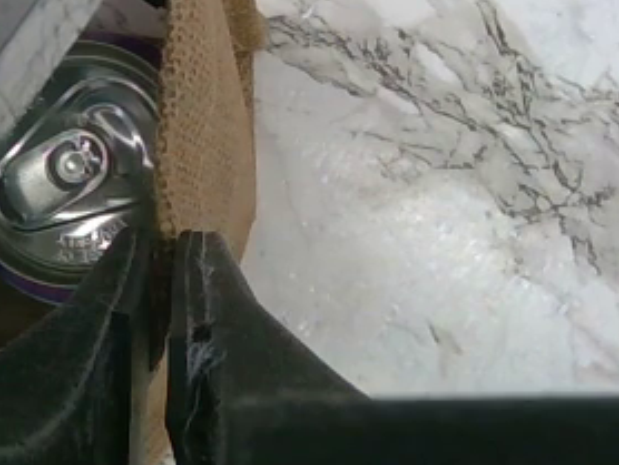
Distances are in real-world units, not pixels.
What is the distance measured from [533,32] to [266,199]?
0.354 feet

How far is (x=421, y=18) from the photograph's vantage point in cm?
30.3

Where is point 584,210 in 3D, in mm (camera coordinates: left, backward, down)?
(-91, -306, -8)

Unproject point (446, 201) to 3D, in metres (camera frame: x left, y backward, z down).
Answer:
(-0.046, -0.304, -0.011)

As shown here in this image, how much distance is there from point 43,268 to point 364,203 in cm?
14.2

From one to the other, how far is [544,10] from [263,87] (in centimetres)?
10.0

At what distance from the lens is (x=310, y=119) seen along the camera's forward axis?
11.90 inches

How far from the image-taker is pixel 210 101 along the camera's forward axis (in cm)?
17.0

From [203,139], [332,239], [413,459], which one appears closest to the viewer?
[413,459]

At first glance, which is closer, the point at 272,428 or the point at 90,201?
the point at 272,428

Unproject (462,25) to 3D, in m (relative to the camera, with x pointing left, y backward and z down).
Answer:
(-0.052, -0.304, -0.071)

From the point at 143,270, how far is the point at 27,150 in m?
0.066

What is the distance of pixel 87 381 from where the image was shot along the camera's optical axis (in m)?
0.084

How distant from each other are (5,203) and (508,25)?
0.632ft

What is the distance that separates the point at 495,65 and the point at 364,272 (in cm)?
8.4

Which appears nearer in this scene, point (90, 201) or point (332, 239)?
point (90, 201)

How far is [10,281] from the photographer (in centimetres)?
18.5

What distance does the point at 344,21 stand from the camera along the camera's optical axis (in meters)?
0.302

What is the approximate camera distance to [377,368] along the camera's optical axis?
304 mm

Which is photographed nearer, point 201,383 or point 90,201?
point 201,383

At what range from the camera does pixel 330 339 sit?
0.994ft

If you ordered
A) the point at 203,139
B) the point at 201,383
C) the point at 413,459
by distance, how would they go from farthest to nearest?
the point at 203,139
the point at 201,383
the point at 413,459

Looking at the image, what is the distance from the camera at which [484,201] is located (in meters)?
0.305
